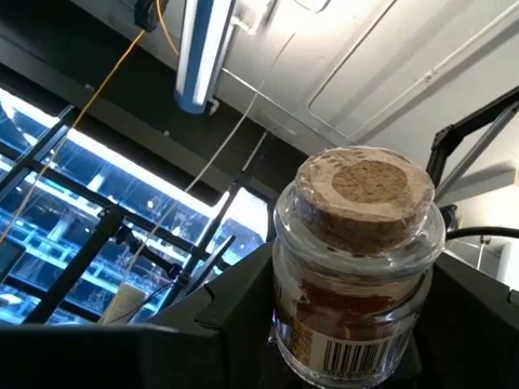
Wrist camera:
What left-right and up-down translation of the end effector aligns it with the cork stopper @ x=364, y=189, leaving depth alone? Right 0.2 cm; up 3.1 cm
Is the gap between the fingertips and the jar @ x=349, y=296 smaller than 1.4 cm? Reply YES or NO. NO
